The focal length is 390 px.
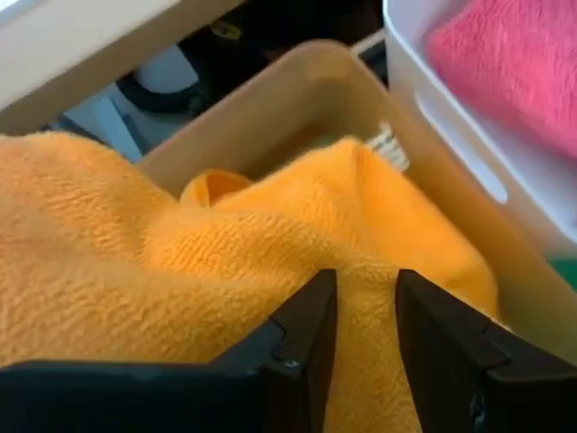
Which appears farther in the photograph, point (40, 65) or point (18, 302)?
point (40, 65)

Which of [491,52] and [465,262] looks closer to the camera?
[465,262]

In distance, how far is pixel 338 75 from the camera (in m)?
0.169

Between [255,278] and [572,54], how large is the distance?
0.545 feet

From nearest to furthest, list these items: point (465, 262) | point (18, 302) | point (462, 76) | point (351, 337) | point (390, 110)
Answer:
1. point (18, 302)
2. point (351, 337)
3. point (465, 262)
4. point (390, 110)
5. point (462, 76)

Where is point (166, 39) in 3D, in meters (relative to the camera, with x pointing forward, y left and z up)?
(0.255, 0.077, 0.113)

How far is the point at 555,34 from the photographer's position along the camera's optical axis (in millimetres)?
156

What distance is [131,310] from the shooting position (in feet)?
0.303

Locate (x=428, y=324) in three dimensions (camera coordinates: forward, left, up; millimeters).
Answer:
(74, -27, -21)

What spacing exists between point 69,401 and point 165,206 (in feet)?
0.307

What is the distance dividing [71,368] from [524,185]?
0.136 m

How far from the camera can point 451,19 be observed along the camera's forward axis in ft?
0.577

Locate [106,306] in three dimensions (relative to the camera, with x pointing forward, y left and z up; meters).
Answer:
(0.092, 0.041, -0.021)

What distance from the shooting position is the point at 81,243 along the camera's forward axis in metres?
0.106

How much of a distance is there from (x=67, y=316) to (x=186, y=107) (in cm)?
114.2

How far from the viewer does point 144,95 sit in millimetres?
1189

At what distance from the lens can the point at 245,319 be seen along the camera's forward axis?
0.099m

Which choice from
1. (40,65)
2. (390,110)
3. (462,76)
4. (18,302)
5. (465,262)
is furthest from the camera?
(40,65)

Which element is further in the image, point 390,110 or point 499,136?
point 499,136

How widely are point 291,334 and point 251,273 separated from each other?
0.133 feet

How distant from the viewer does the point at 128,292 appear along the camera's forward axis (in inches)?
3.72

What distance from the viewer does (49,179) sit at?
0.370 feet

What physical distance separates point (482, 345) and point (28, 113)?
0.929 feet
